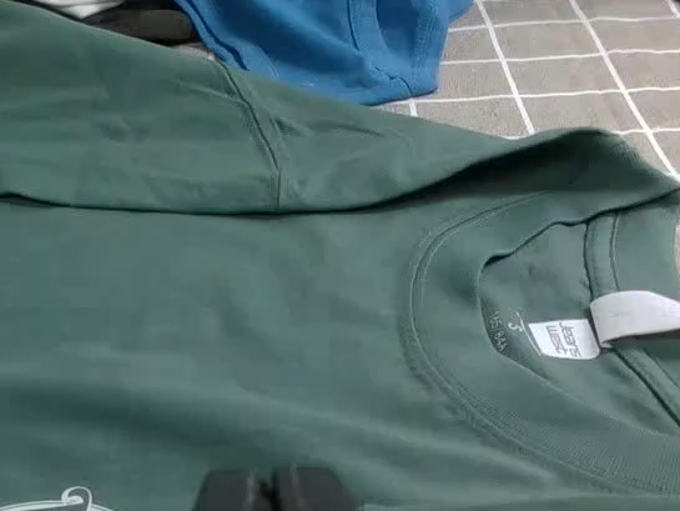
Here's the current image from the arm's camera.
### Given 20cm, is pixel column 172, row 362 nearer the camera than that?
No.

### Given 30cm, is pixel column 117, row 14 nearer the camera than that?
No.

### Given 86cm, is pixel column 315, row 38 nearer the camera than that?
Yes.

